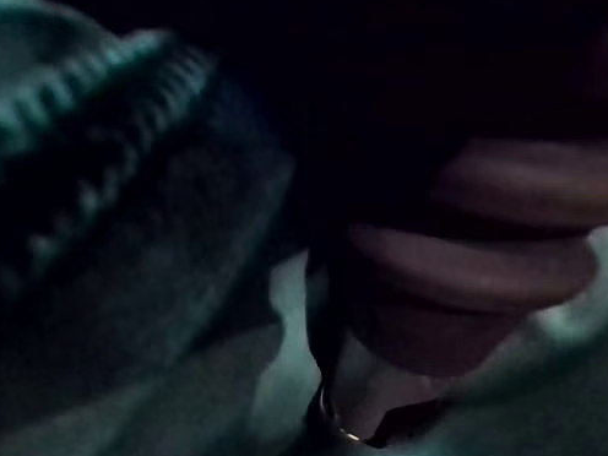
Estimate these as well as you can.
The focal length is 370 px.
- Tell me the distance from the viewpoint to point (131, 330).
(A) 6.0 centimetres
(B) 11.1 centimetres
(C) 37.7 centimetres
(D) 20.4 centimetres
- A
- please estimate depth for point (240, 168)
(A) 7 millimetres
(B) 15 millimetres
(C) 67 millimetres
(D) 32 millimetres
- C
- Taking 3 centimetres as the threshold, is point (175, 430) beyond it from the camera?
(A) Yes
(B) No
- A
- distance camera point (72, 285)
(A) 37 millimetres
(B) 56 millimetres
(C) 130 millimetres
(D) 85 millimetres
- B
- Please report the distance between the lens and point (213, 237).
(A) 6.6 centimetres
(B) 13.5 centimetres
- A
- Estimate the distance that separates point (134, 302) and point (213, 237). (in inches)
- 0.6 inches
